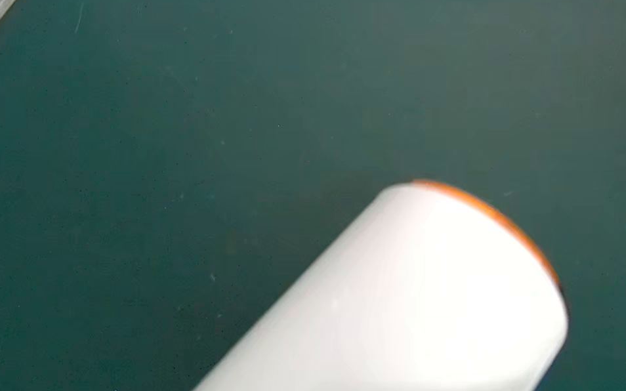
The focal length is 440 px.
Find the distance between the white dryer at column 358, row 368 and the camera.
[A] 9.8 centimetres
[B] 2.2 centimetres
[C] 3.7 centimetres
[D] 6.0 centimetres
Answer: [A]
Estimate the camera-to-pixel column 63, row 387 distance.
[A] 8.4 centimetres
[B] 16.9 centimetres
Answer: [B]
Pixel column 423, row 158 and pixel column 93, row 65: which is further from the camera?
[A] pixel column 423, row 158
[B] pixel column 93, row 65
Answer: [B]
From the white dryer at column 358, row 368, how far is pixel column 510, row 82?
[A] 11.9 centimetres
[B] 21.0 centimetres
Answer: [B]
